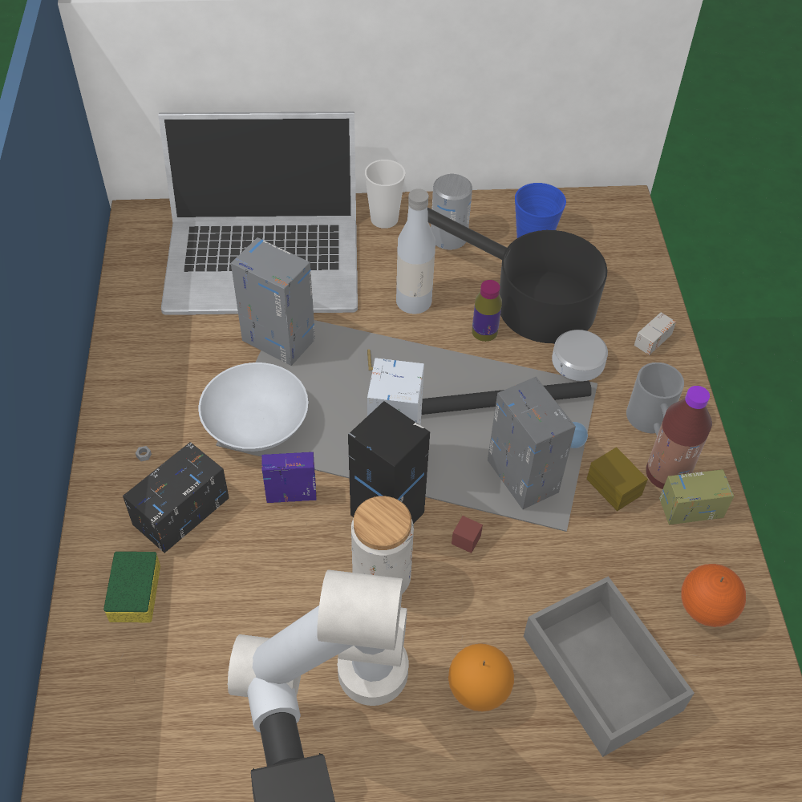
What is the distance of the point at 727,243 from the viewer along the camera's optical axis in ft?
10.576

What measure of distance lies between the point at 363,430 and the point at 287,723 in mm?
381

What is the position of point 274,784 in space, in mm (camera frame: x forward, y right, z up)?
(1101, -132, -402)

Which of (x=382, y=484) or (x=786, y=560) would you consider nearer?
(x=382, y=484)

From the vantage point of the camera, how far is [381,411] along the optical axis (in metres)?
1.375

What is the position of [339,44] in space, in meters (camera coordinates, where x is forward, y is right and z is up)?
(1.690, -0.099, 0.573)

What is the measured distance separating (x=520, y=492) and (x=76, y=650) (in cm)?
63.9

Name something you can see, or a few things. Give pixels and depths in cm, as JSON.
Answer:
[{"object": "box", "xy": [176, 496], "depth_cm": 143.2}, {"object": "can", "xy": [579, 355], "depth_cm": 165.6}]

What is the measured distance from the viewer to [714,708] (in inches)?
52.94

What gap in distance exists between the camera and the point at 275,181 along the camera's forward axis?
182.3 centimetres

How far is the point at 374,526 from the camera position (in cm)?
132.5

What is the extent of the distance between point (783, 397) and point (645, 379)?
141.1 centimetres

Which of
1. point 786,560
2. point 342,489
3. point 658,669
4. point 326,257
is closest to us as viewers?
point 658,669

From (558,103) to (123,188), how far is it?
786mm

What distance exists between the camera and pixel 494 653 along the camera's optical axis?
1.309 metres

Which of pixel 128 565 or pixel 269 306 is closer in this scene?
pixel 128 565

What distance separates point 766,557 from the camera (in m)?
2.548

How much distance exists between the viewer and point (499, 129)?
6.049 ft
